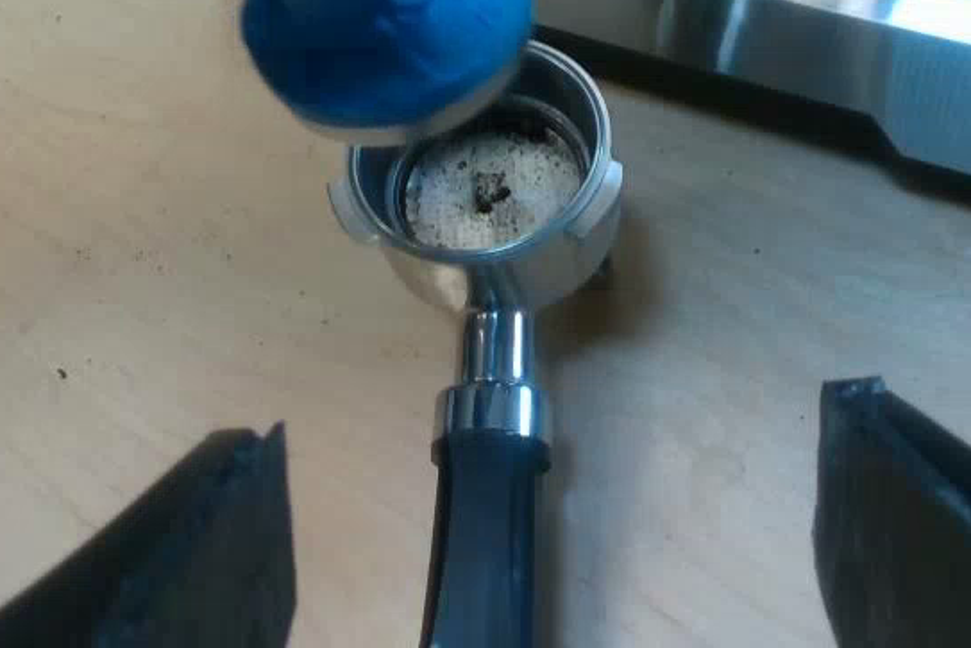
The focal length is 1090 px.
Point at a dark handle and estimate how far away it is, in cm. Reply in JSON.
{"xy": [478, 602], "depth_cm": 21.4}
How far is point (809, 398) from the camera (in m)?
0.26
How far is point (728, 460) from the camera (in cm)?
25.7
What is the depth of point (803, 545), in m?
0.24
